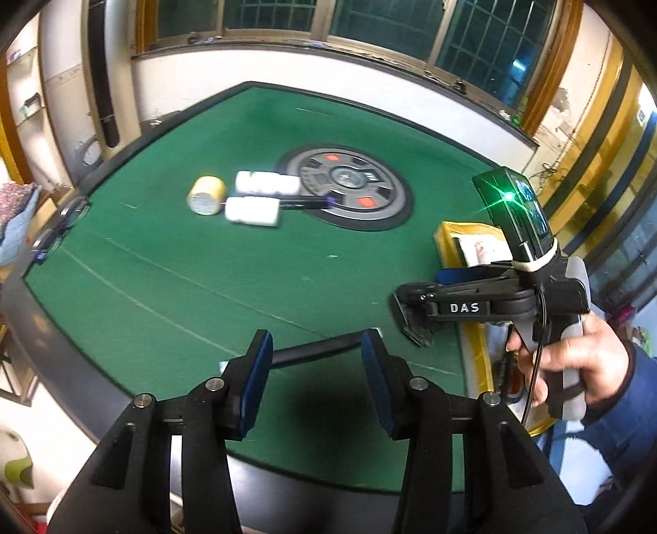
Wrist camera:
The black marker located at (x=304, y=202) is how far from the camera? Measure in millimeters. 317 millimeters
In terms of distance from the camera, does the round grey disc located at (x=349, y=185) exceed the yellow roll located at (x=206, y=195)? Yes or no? yes
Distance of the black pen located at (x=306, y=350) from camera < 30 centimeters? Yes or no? yes
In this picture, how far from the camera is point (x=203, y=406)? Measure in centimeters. 6.3 centimeters
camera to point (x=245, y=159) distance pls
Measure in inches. 14.7 inches
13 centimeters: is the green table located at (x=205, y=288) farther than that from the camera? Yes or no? yes
